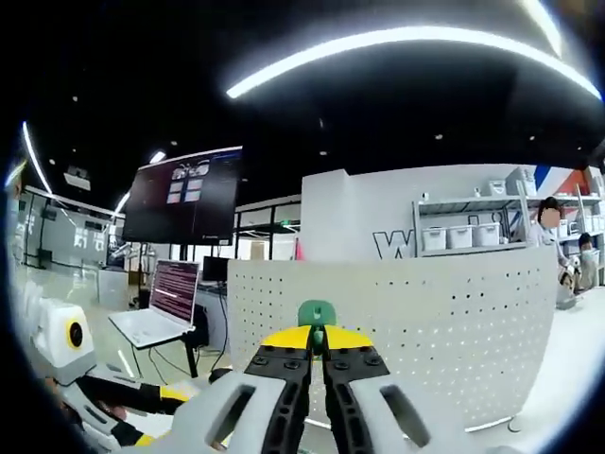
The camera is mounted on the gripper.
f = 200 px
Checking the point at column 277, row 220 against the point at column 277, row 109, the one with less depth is the point at column 277, row 109.
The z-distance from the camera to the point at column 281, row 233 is 4.19 m.
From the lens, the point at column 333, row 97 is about 1.83 m away.
